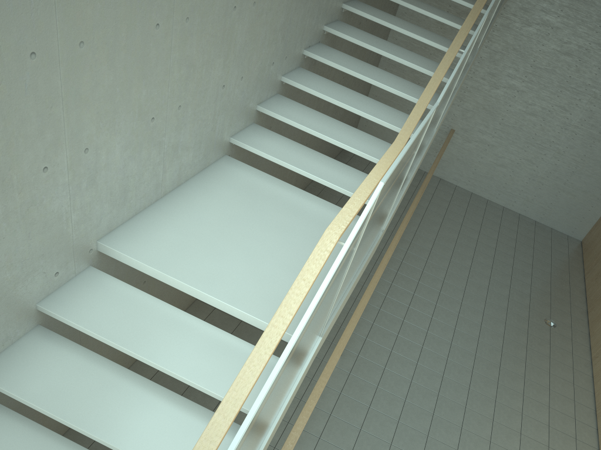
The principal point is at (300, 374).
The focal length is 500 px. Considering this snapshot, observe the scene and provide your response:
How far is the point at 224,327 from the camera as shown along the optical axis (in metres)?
5.24

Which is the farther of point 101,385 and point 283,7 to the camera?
point 283,7

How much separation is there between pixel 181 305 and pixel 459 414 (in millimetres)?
3126

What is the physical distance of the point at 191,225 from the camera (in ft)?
11.7

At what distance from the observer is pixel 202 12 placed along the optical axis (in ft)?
10.2

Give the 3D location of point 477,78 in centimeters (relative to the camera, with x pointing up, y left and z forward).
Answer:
(491, -294, 828)

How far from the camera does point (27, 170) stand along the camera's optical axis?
2370 millimetres

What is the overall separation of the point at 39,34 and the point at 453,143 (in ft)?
27.6

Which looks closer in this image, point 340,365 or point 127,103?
point 127,103

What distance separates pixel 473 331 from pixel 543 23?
5.12m

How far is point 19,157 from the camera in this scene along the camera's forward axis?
2.29m

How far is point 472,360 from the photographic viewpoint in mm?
6004

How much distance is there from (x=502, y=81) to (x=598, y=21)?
1.42m

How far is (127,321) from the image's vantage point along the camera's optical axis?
2.99 meters

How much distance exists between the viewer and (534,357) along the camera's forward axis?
6385mm

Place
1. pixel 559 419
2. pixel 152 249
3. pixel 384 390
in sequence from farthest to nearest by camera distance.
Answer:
pixel 559 419
pixel 384 390
pixel 152 249

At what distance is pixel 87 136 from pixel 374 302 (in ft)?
13.7

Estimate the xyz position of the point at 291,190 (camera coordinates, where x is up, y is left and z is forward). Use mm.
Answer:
(1579, 78, 4288)

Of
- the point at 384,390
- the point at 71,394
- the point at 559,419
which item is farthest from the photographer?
the point at 559,419

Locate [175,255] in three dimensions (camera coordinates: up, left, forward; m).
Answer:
(0.78, 0.82, 3.28)

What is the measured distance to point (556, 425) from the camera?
18.4ft

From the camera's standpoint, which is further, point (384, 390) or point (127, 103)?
point (384, 390)

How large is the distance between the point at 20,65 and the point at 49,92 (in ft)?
0.66
